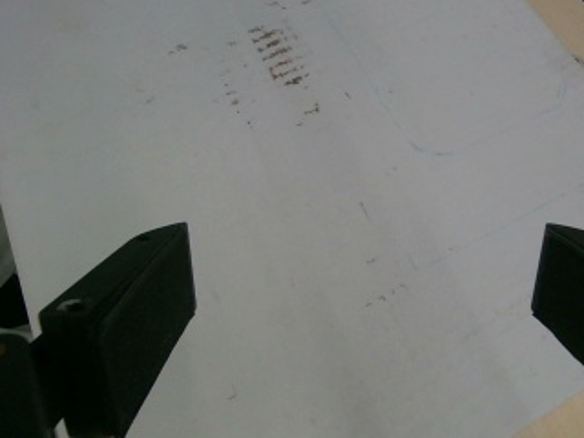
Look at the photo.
Query: Please identify which of the spot at pixel column 499, row 146 and the spot at pixel column 79, row 402 is nearest the camera. Reply in plain English.
Result: The spot at pixel column 79, row 402, it seems.
Query: Give the 3D distance separating the spot at pixel column 79, row 402 and the spot at pixel column 234, row 101. Roughly is fine. Reply in plain English.
Result: approx 30 centimeters
Query: If I'm looking through this camera, how far away is the spot at pixel column 41, row 362? Roughly is fine. Reply in plain English.
Result: Looks like 6 centimeters.
Query: Does the spot at pixel column 234, row 101 lie farther from the camera than the spot at pixel column 575, row 261?
Result: Yes
Query: Could you figure out which of the spot at pixel column 128, row 199 and the spot at pixel column 99, row 349 is farther away? Reply in plain English.
Result: I think the spot at pixel column 128, row 199.
Query: How far are the spot at pixel column 575, row 261 and the spot at pixel column 99, row 349 from each other? Roughly is fine. Reply in plain English.
Result: Close to 9 centimeters.
Query: Distance, the spot at pixel column 499, row 146 to the spot at pixel column 41, row 362? Roughly is fine. Reply in plain English.
Result: roughly 34 centimeters
